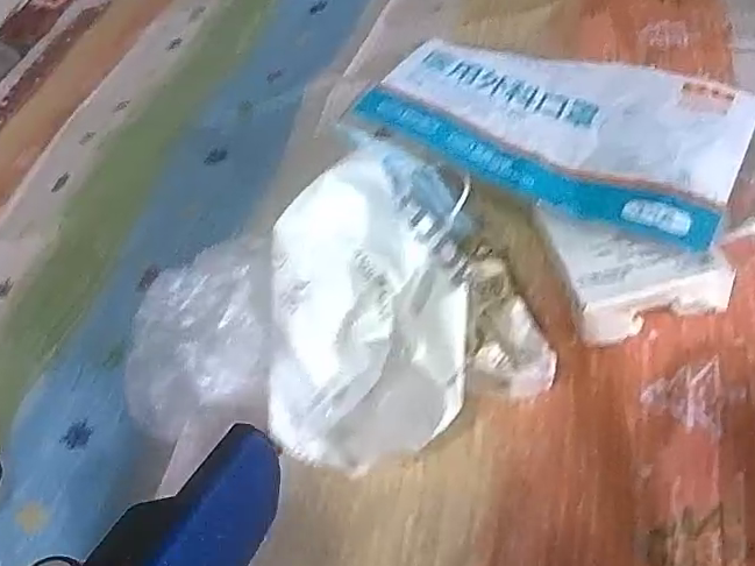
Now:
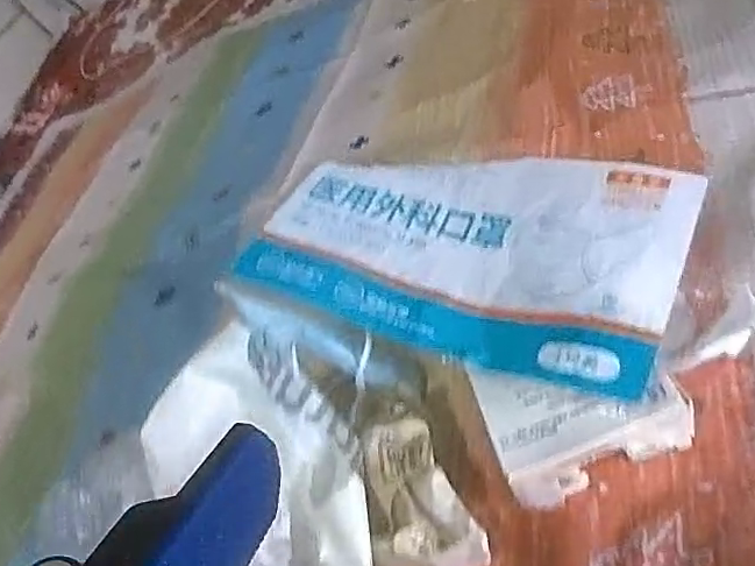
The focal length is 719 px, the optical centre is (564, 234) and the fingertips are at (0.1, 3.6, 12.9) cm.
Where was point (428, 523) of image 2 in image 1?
[503, 346]
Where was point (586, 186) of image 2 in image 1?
[665, 91]
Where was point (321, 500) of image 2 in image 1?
[420, 309]
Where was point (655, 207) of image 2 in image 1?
[722, 113]
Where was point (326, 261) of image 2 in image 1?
[439, 115]
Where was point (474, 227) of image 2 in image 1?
[566, 109]
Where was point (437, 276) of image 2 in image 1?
[534, 141]
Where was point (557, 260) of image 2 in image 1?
[640, 141]
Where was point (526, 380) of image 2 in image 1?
[608, 229]
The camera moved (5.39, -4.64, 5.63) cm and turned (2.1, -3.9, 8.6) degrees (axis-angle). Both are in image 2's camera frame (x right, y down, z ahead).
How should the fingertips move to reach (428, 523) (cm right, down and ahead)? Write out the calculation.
Match in image 1: (503, 346)
Lens distortion: too large to triangulate
Estimated depth ≈ 24.3 cm
Right of the camera ≈ -4.9 cm
Down from the camera ≈ 10.5 cm
From the fingertips = (right, down, depth) − fingertips = (-4.9, 10.5, 24.3) − (0.1, 3.6, 12.9) = (-5.0, 6.9, 11.4) cm
Would the fingertips close on that exact spot? no
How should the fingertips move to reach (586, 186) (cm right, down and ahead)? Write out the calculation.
Match in image 1: (665, 91)
Lens distortion: small
Without the rotation = (665, 91) rotated by (-2.1, 3.9, -8.6) degrees = (694, 100)
Shift in x = 694 − 586 = 108 px
Pixels from centre = 694 − 564 = 130 px
Depth = (focal length × move right − pixels from centre × move ahead) / shift = (719 × 5.39 − 130 × 5.63) / 108 = (3875.41 − 731.9) / 108 = 3143.51 / 108 = 29.1 cm
Right of the camera = (x − centre x) × depth / focal length = (586 − 564) × 29.1 / 719 = 0.9 cm
Down from the camera = (y − centre y) × depth / focal length = (186 − 234) × 29.1 / 719 = -1.9 cm
From the fingertips = (right, down, depth) − fingertips = (0.9, -1.9, 29.1) − (0.1, 3.6, 12.9) = (0.8, -5.5, 16.2) cm
Would the fingertips close on that exact spot? no
